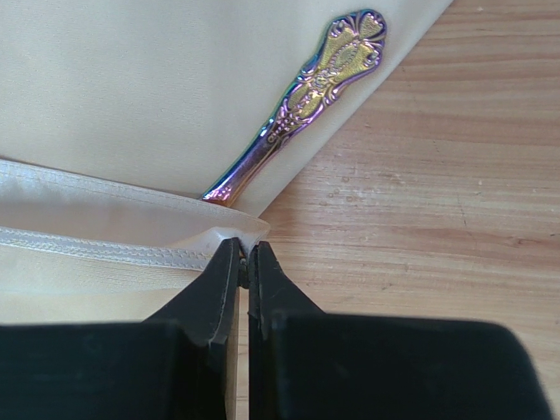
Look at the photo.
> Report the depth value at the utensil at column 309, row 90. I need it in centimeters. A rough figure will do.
18 cm
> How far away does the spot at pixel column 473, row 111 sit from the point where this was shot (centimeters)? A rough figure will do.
18 cm
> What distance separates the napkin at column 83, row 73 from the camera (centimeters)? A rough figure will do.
17 cm
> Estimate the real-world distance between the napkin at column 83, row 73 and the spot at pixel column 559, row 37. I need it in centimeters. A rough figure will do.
20 cm
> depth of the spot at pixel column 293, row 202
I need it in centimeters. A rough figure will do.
19 cm
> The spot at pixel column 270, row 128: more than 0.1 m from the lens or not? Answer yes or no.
Yes
